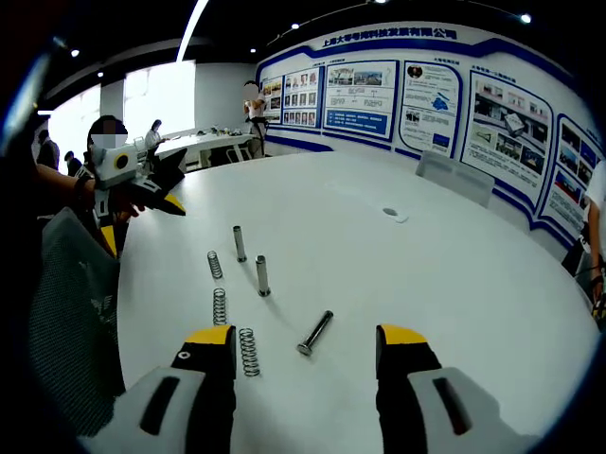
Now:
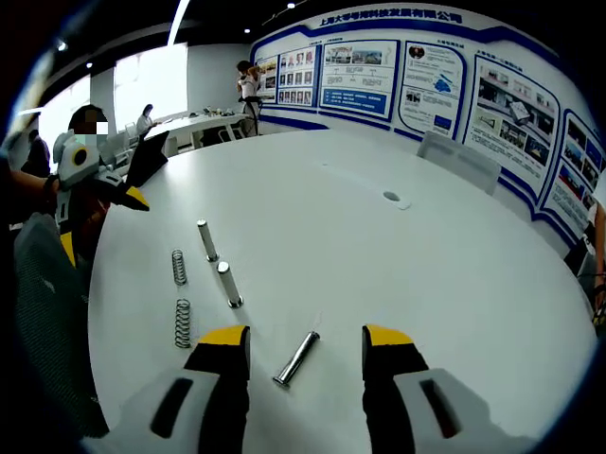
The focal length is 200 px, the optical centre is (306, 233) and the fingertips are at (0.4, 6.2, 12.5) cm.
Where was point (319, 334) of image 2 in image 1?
[333, 313]
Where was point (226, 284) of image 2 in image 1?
[260, 274]
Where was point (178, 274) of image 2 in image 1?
[214, 270]
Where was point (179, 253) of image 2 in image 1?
[213, 253]
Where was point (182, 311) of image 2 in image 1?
[219, 298]
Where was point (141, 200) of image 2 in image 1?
[179, 206]
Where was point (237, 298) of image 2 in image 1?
[266, 287]
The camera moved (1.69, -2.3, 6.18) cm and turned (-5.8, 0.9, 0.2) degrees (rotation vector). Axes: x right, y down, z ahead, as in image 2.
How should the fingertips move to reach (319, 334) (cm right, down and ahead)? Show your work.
Match in image 1: (333, 313)
Lens distortion: too large to triangulate
Depth by eye: about 17.5 cm
Right of the camera: about 1.3 cm
Down from the camera: about 9.8 cm
Offset = (right, down, depth) - fingertips = (1.3, 9.8, 17.5) - (0.4, 6.2, 12.5) = (0.9, 3.6, 5.0) cm
Between the fingers? no
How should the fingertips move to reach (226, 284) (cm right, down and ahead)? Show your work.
Match in image 1: (260, 274)
Lens distortion: too large to triangulate
Depth by eye: about 16.7 cm
Right of the camera: about -7.2 cm
Down from the camera: about 4.6 cm
Offset = (right, down, depth) - fingertips = (-7.2, 4.6, 16.7) - (0.4, 6.2, 12.5) = (-7.6, -1.6, 4.2) cm
Between the fingers? no
